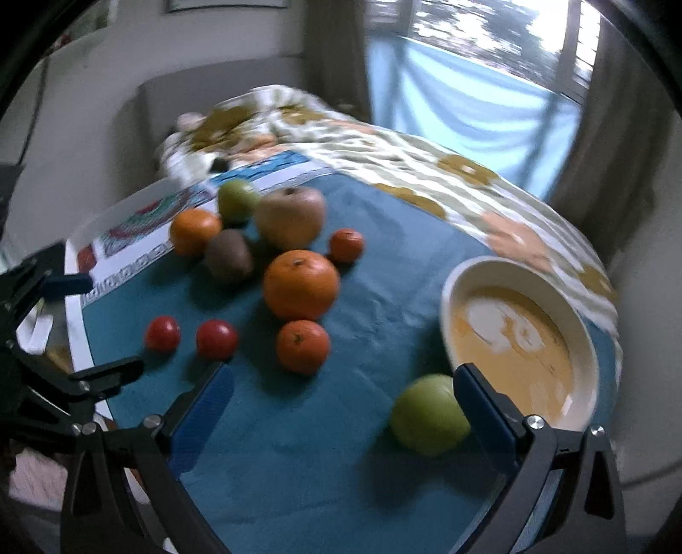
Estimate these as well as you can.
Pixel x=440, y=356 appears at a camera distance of 203 mm.
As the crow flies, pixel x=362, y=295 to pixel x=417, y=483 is 167 mm.
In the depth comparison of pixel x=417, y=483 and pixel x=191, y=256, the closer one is pixel x=417, y=483.
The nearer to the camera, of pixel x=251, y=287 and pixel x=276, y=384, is pixel x=276, y=384.
